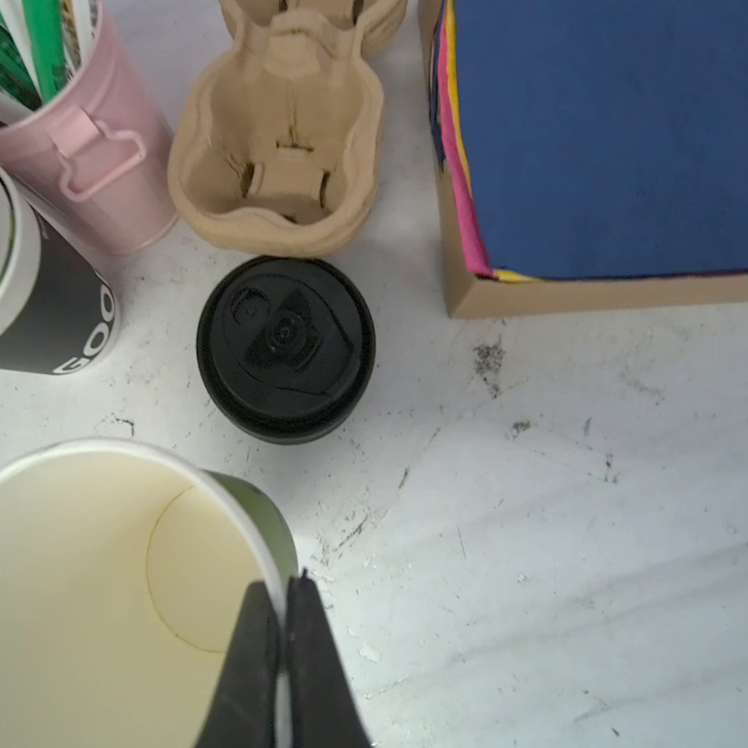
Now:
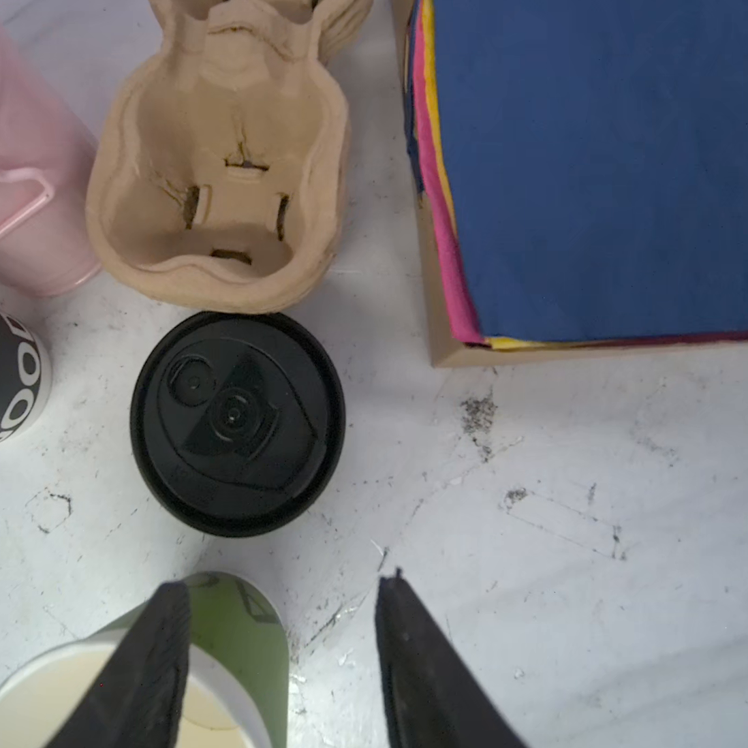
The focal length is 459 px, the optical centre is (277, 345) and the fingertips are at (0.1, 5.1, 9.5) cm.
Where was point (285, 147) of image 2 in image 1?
[327, 132]
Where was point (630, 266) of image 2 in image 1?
[615, 219]
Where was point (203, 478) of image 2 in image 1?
[258, 383]
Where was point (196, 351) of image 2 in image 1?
[254, 284]
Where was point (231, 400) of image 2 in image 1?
[284, 321]
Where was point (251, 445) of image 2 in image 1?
[299, 358]
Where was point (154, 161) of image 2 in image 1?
[222, 136]
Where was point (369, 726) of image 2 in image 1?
[389, 621]
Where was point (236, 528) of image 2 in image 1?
[282, 434]
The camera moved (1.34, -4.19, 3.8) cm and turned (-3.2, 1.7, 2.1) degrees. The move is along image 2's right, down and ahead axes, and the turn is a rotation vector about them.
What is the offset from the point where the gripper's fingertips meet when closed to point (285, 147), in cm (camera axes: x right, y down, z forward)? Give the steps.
In image 1: (327, 132)
Lens distortion: small, but non-square pixels can throw off triangulation
Estimated depth ≈ 22.5 cm
Right of the camera ≈ 0.4 cm
Down from the camera ≈ -9.0 cm
From the fingertips = (right, down, depth) − fingertips = (0.4, -9.0, 22.5) − (0.1, 5.1, 9.5) = (0.3, -14.1, 13.0) cm
Is that point where the fingertips would close? no
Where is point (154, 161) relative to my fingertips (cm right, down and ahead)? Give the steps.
In image 1: (222, 136)
Lens distortion: small, but non-square pixels can throw off triangulation
Estimated depth ≈ 20.7 cm
Right of the camera ≈ -5.5 cm
Down from the camera ≈ -7.7 cm
From the fingertips = (right, down, depth) − fingertips = (-5.5, -7.7, 20.7) − (0.1, 5.1, 9.5) = (-5.6, -12.8, 11.2) cm
Is that point where the fingertips would close? no
